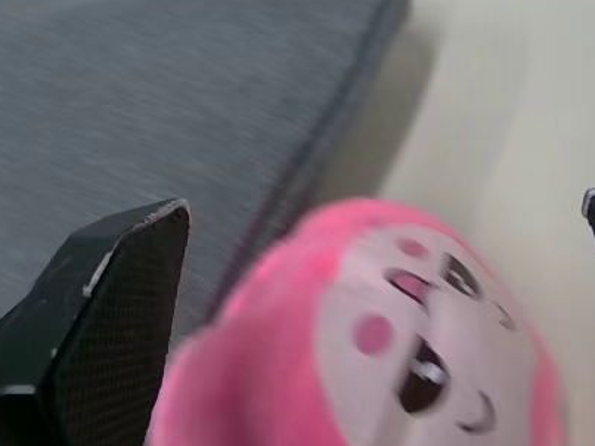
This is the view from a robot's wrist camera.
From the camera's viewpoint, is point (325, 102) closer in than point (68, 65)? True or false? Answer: true
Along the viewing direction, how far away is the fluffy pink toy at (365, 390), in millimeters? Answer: 95mm
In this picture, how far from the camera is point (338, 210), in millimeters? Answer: 130mm
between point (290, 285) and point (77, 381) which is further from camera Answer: point (290, 285)
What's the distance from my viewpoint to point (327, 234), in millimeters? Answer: 121mm
